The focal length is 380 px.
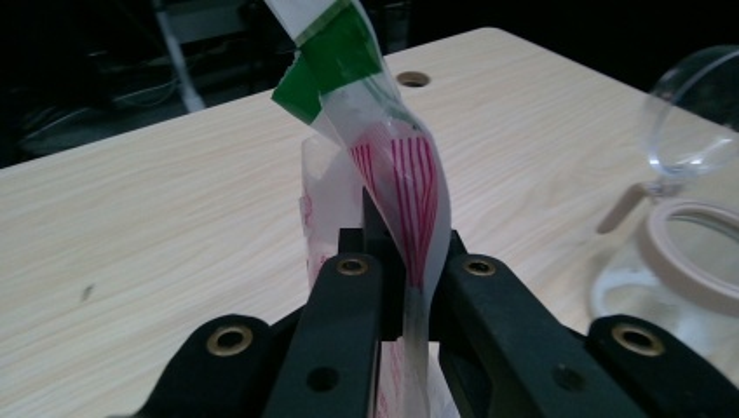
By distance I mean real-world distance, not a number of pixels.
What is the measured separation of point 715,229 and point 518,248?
0.435ft

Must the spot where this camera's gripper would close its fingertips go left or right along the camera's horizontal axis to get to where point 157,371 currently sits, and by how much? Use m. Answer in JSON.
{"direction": "left", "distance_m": 0.157}

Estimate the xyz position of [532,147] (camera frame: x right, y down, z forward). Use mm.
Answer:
(190, -73, 441)

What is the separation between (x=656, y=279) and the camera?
22.5 centimetres

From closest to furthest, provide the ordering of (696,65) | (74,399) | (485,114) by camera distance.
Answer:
(696,65)
(74,399)
(485,114)

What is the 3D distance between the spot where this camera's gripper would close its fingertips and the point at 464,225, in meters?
0.256

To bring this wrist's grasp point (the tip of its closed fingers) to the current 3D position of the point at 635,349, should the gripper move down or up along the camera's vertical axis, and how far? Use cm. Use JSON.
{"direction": "down", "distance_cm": 1.9}

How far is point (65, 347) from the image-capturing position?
0.271 meters

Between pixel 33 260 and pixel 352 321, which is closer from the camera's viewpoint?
pixel 352 321

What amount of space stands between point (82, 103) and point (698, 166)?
1797 mm

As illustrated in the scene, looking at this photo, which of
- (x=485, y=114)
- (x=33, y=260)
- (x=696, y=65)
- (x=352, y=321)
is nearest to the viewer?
(x=352, y=321)

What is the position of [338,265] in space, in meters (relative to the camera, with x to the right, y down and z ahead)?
(-0.006, 0.011, 0.078)

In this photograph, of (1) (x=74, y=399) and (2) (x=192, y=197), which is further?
(2) (x=192, y=197)

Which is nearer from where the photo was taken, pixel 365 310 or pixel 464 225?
pixel 365 310

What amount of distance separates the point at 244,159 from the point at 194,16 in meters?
1.355

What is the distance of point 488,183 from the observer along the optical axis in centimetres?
39.5

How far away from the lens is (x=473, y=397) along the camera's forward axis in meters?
0.066

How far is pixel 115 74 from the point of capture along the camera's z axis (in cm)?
179.3

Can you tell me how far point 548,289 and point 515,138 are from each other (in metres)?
0.210

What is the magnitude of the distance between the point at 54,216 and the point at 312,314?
0.413 metres

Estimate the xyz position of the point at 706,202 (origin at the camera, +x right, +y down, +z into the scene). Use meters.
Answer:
(0.224, -0.004, 0.249)

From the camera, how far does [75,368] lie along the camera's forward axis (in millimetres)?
261

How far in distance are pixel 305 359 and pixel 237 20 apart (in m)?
1.734

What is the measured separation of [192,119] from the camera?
473mm

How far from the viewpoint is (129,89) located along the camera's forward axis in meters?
1.727

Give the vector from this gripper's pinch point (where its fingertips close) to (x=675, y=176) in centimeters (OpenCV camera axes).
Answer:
(18.9, -2.3, 13.3)

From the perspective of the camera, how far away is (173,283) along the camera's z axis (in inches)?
12.16
